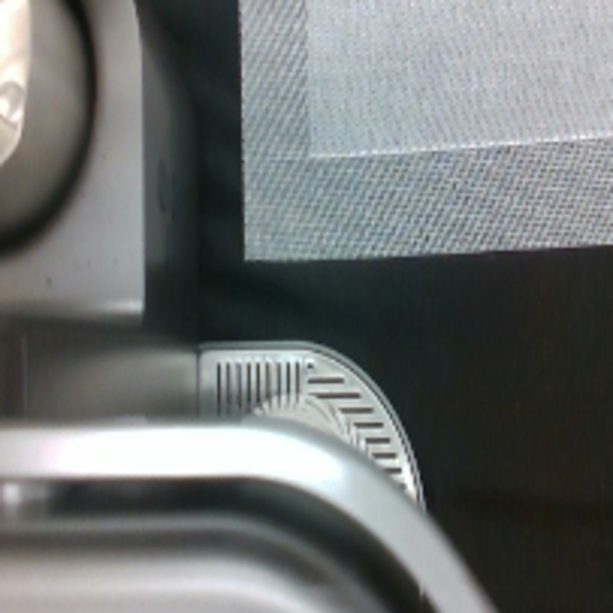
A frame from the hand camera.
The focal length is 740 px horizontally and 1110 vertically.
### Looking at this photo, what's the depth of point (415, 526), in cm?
14.7 cm

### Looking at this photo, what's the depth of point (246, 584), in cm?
13.7 cm

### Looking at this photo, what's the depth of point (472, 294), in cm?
43.6 cm

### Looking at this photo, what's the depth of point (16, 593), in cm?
14.1 cm

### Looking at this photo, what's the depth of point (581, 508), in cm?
42.8 cm

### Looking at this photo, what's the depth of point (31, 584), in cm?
14.1 cm

